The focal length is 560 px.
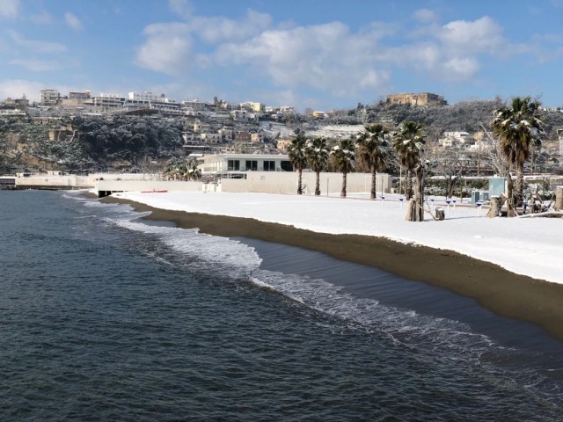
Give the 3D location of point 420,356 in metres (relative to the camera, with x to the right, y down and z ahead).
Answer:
(3.20, 3.34, 12.83)

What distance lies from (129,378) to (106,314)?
5.97 meters

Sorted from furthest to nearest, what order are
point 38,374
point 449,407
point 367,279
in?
point 367,279 > point 38,374 > point 449,407

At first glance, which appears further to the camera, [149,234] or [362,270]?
[149,234]

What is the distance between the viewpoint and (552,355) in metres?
12.4

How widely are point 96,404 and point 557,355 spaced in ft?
31.9

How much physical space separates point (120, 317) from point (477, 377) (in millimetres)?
10395

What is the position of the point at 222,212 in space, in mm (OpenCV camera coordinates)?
(-5285, 117, 49781)

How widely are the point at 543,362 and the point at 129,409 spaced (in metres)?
8.59

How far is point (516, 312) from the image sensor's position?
1545 cm

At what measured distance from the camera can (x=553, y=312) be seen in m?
14.8

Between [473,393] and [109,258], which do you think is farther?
[109,258]

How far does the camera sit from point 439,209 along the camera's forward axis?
35906 millimetres

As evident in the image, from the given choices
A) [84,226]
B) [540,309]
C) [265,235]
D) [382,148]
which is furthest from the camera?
[382,148]

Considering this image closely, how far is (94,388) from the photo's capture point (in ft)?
37.0

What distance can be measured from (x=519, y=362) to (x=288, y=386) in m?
5.12

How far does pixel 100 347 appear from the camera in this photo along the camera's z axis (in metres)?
13.9

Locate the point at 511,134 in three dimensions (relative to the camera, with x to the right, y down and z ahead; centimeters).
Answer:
(1691, -566, 4112)

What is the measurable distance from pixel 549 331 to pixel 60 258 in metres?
24.2

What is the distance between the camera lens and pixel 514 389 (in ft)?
35.1

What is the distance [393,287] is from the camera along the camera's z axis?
1983 centimetres

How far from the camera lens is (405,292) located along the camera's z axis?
19.1m

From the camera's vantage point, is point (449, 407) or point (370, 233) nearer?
point (449, 407)
